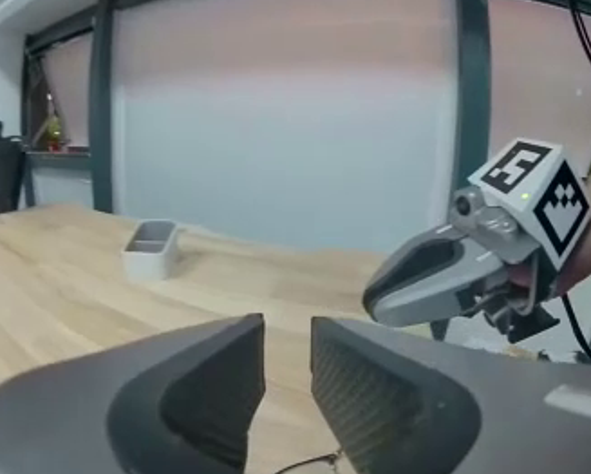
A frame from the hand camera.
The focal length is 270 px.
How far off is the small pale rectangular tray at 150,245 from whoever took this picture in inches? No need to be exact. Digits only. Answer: 22
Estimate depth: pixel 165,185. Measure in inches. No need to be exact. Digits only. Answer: 51
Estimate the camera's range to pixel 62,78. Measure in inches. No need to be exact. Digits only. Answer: 52
